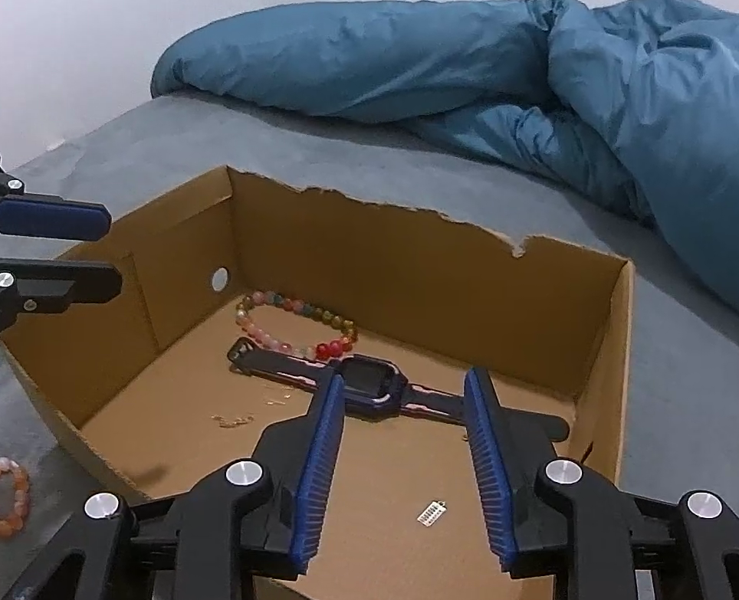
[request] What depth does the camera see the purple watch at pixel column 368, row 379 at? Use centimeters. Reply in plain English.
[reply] The purple watch at pixel column 368, row 379 appears at a camera distance of 29.8 cm.
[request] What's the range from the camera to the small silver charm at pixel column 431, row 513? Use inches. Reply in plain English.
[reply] From where the picture was taken, the small silver charm at pixel column 431, row 513 is about 9.3 in away.
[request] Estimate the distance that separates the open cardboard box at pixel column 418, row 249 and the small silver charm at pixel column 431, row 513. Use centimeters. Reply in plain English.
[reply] The open cardboard box at pixel column 418, row 249 and the small silver charm at pixel column 431, row 513 are 15.9 cm apart.
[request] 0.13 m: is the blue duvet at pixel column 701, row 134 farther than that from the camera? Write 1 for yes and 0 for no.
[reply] 1
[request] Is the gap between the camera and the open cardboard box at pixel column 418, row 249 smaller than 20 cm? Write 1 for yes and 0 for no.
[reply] 0
